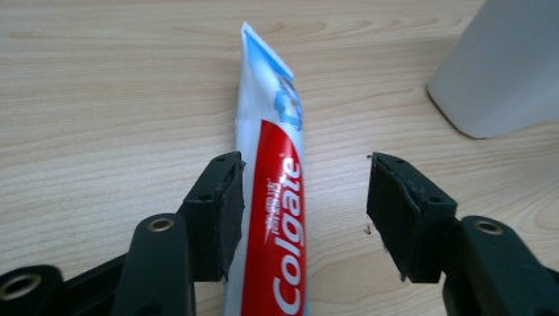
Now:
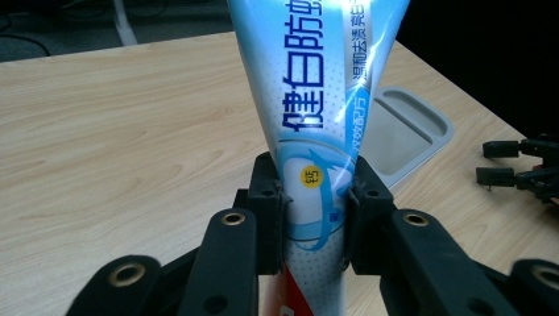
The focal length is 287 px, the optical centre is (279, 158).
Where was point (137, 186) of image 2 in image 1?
[281, 29]
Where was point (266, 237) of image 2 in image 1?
on the gripper
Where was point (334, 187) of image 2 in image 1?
moved
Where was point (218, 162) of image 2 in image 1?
[364, 30]
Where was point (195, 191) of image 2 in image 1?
[340, 48]
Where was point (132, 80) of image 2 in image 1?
out of view
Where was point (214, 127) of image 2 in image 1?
[361, 0]
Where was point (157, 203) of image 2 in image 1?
[300, 48]
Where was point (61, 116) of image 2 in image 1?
out of view
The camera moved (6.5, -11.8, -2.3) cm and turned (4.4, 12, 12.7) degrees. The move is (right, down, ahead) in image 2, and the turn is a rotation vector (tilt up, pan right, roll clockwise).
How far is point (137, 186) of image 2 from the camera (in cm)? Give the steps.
Match in image 1: (281, 29)
Lens distortion: small
Without the rotation = (281, 29) rotated by (-4.4, -12, -12.7) degrees = (195, 60)
Parallax in y = 60 - 186 = -126 px
Pixels from centre = 60 - 158 = -98 px
Depth = (focal length * move down - pixels from centre * move ahead) / parallax = (287 * (-11.8) - (-98) * (-2.3)) / (-126) = (-3386.6 - 225.4) / (-126) = -3612 / (-126) = 28.7 cm
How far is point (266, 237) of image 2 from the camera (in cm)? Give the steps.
Match in image 1: it moves with the camera, so can't triangulate
Depth ≈ 7.9 cm
